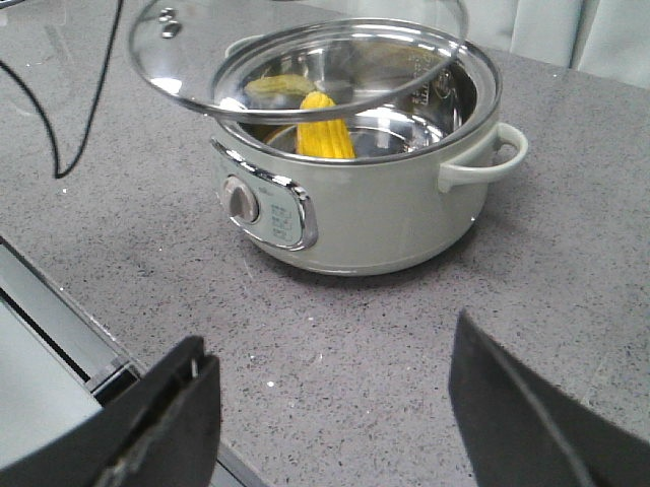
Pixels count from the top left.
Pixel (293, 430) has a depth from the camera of 344 mm.
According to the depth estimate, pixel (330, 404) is 356 mm from the camera.
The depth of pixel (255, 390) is 367 mm.
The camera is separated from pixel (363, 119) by 528 mm.
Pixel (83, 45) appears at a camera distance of 826 mm.
